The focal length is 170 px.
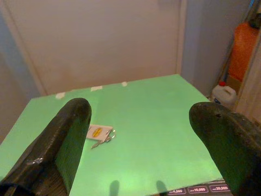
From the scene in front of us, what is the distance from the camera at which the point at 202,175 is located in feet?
1.01

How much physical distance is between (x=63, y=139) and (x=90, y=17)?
91.4 centimetres

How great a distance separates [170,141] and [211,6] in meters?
0.90

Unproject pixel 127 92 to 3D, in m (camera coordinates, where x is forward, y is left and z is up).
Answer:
(0.611, 0.007, 0.019)

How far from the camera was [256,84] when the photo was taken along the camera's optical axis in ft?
2.58

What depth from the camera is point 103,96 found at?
23.58 inches

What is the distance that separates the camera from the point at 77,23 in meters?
0.86

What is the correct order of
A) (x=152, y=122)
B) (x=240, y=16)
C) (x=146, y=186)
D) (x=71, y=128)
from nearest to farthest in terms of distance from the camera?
1. (x=71, y=128)
2. (x=146, y=186)
3. (x=152, y=122)
4. (x=240, y=16)

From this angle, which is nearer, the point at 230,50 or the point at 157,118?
the point at 157,118

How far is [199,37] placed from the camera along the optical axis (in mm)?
999

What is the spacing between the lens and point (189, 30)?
0.97 metres

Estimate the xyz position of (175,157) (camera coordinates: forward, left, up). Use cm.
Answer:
(34.7, -9.6, -12.5)

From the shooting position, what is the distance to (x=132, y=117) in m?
0.47

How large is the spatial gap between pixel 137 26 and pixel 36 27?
1.702ft

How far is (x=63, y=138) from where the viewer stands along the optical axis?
65 millimetres

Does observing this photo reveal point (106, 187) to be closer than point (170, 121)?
Yes

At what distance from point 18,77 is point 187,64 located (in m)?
1.02
